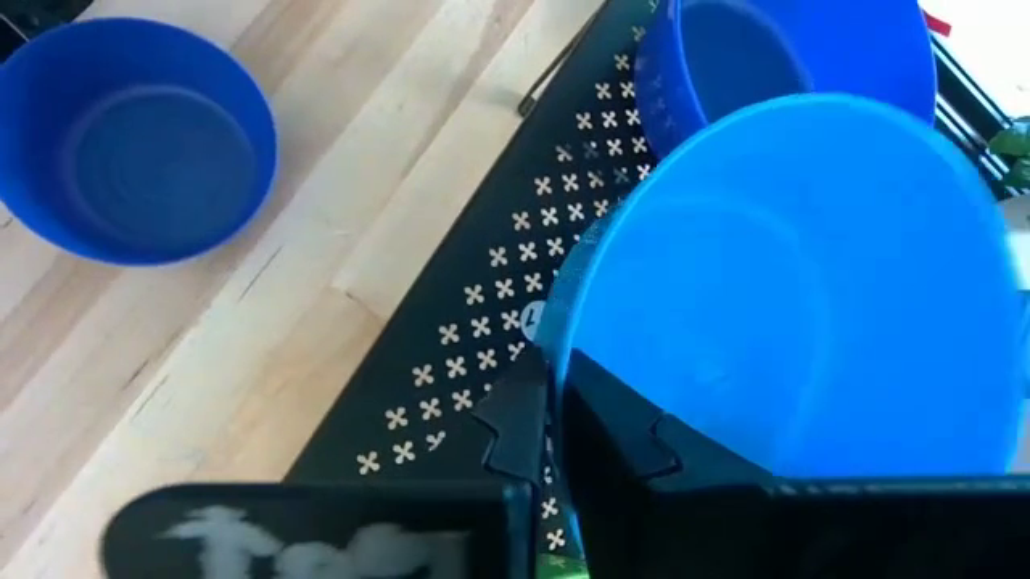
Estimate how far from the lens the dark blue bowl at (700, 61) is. From the viewpoint of this photo, the dark blue bowl at (700, 61) is 22.2 centimeters away.
